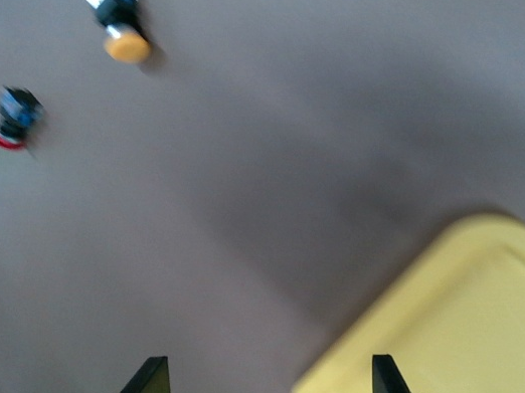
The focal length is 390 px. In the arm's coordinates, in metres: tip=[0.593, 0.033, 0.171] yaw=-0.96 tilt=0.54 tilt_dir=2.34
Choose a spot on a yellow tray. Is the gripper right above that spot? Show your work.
Yellow tray: pixel (496, 328)
Where the gripper would land: (390, 260)
Error right in the picture ≈ 0.080 m
Error up in the picture ≈ -0.040 m
Picture right, in the arm's axes = (cos(yaw), sin(yaw)) = (cos(-0.96), sin(-0.96)) = (0.574, -0.819)
Picture up, in the arm's axes = (-sin(yaw), cos(yaw)) = (0.819, 0.574)
Move = error right * picture right + error up * picture up = 0.080 * (0.574, -0.819) + (-0.040) * (0.819, 0.574) = (0.013, -0.088) m
New position = tip + move = (0.593, 0.033) + (0.013, -0.088) = (0.606, -0.055) m
Distance to move = sqrt(0.013^2 + (-0.088)^2) = 0.089 m
Lined up (within 0.02 m)? 0.089 >= 0.02, so no
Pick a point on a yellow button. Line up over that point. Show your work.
Yellow button: pixel (129, 48)
Where the gripper would land: (390, 260)
Error right in the picture ≈ -0.257 m
Error up in the picture ≈ 0.186 m
Picture right, in the arm's axes = (cos(yaw), sin(yaw)) = (cos(-0.96), sin(-0.96)) = (0.574, -0.819)
Picture up, in the arm's axes = (-sin(yaw), cos(yaw)) = (0.819, 0.574)
Move = error right * picture right + error up * picture up = -0.257 * (0.574, -0.819) + 0.186 * (0.819, 0.574) = (0.005, 0.317) m
New position = tip + move = (0.593, 0.033) + (0.005, 0.317) = (0.598, 0.350) m
Distance to move = sqrt(0.005^2 + 0.317^2) = 0.317 m
Already lined up (within 0.02 m)? 0.317 >= 0.02, so no
